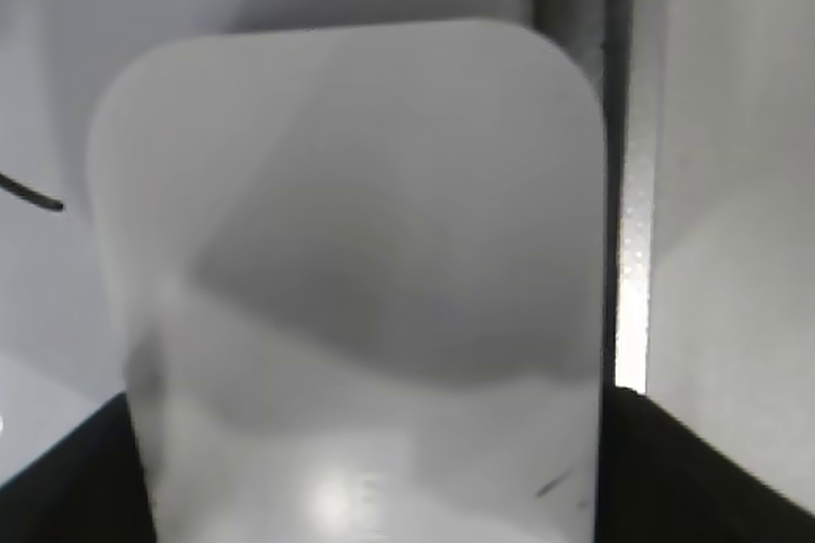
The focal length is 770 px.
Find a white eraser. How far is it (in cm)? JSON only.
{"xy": [358, 242], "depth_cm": 9.1}
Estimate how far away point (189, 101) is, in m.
0.09
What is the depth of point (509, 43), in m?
0.09
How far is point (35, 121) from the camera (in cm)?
11.8
